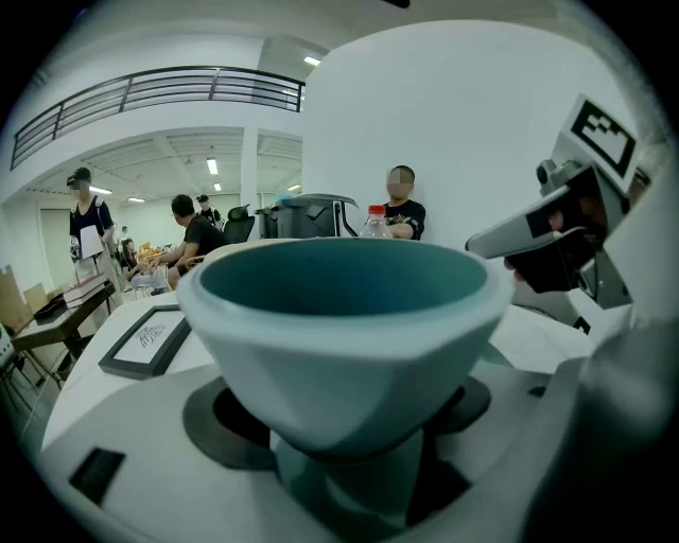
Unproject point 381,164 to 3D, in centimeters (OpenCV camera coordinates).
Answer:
(36.4, -96.4, 125.1)

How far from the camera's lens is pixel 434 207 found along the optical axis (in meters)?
1.01

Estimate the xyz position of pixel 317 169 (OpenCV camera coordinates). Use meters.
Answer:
(-0.318, -1.443, 1.993)

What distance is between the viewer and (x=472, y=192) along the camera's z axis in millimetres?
793

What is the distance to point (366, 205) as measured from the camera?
1.48 metres

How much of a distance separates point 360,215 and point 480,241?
1.41 metres

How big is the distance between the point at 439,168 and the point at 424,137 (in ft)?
0.96

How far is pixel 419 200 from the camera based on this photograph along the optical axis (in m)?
1.08

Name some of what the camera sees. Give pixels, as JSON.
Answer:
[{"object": "teal cup", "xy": [340, 319]}]

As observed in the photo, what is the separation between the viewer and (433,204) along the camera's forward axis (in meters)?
1.01

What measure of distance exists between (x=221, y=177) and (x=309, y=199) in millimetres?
5027

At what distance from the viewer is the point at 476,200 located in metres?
0.79

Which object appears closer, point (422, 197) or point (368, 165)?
point (422, 197)

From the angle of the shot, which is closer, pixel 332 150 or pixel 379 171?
pixel 379 171

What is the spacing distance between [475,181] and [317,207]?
3.548 ft

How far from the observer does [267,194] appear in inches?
212.82

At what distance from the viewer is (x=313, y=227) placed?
44.25 inches
